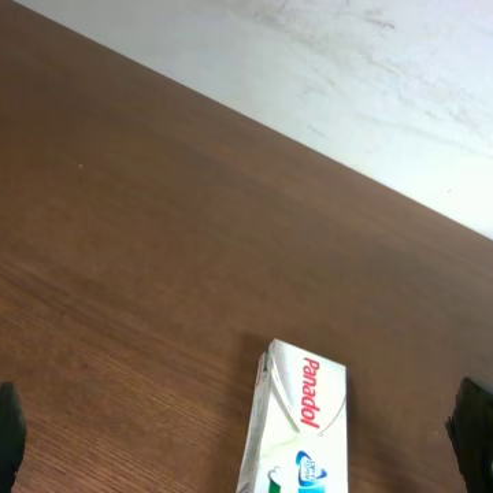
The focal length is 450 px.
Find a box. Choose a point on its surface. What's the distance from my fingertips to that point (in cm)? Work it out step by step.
Where the fingertips would meet: at (238, 404), depth: about 9.5 cm
Box: at (293, 460), depth: about 22.3 cm
Ahead = object depth - fingertip depth = 22.3 - 9.5 = 12.8 cm
Right of the fingertips: about 2.7 cm
Down from the fingertips: about 7.4 cm
Total distance = sqrt(ahead^2 + right^2 + down^2) = sqrt(12.8^2 + 2.7^2 + 7.4^2) = 15.0 cm
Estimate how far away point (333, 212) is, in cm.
49.2
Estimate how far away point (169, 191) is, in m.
0.411
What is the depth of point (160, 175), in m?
0.424
